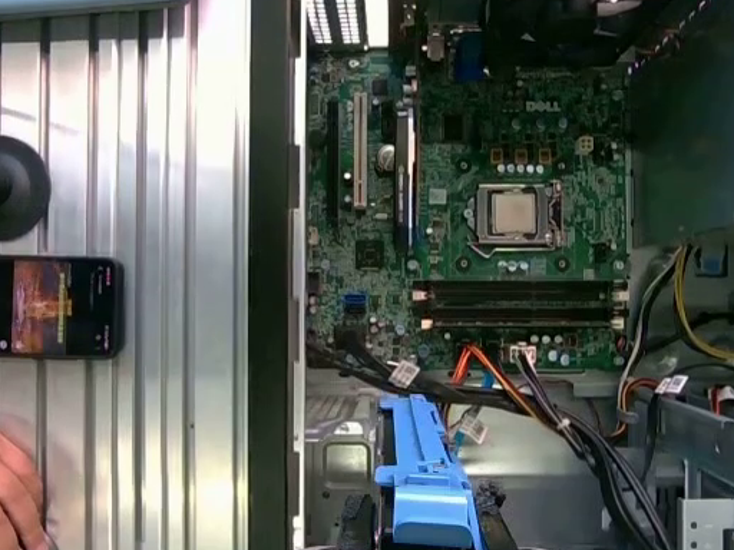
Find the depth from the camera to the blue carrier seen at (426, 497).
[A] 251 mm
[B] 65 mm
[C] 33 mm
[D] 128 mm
D
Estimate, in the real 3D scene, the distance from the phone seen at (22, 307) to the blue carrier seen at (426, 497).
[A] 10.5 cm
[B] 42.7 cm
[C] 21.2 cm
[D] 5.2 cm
B
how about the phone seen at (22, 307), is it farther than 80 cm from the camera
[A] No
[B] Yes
A
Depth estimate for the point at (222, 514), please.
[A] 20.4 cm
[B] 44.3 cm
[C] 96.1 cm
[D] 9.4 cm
B
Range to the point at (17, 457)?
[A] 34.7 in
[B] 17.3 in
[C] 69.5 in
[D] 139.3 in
B
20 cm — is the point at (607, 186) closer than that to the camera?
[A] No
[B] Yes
A
